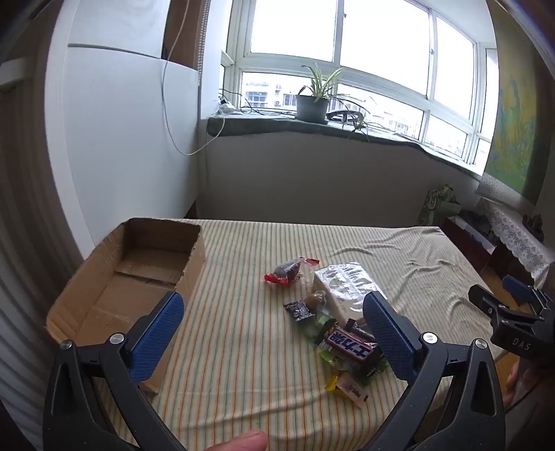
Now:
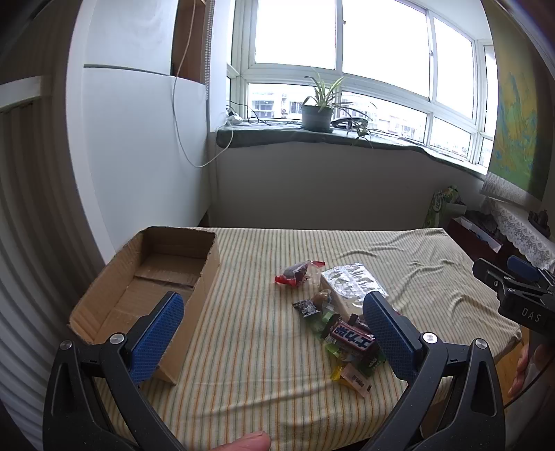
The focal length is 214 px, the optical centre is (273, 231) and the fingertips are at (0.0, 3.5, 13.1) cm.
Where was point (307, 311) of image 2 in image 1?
[299, 314]
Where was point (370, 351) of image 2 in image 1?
[369, 361]
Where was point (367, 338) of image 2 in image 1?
[366, 346]
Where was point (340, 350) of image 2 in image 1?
[335, 358]
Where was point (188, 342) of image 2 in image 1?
[170, 348]
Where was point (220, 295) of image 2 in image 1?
[206, 294]
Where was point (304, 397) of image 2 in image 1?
[296, 408]
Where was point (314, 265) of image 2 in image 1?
[307, 263]
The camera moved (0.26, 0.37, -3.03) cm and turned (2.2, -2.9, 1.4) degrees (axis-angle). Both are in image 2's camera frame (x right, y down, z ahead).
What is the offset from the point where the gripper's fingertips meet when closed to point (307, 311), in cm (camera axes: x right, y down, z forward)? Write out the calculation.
Match in image 1: (299, 314)
Lens distortion: small
Corrected for the turn = (299, 314) rotated by (-2.2, 2.9, -1.4) degrees = (313, 323)
Parallax in y = 323 - 311 = 12 px
Pixels from centre = 323 - 231 = 92 px
Depth = (focal length * move down - pixels from centre * move ahead) / parallax = (214 * 0.37 - 92 * (-3.03)) / 12 = (79.18 - (-278.76)) / 12 = 357.94 / 12 = 29.8 cm
Right of the camera ≈ 5.0 cm
Down from the camera ≈ 11.8 cm
From the fingertips = (right, down, depth) - fingertips = (5.0, 11.8, 29.8) - (0.0, 3.5, 13.1) = (5.0, 8.3, 16.7) cm
Would closing now pinch that exact spot? no
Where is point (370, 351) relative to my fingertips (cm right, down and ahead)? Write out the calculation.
Match in image 1: (369, 361)
Lens distortion: too large to triangulate
Estimated depth ≈ 20.8 cm
Right of the camera ≈ 11.7 cm
Down from the camera ≈ 14.5 cm
From the fingertips = (right, down, depth) - fingertips = (11.7, 14.5, 20.8) - (0.0, 3.5, 13.1) = (11.7, 11.0, 7.7) cm
Would closing now pinch that exact spot? no
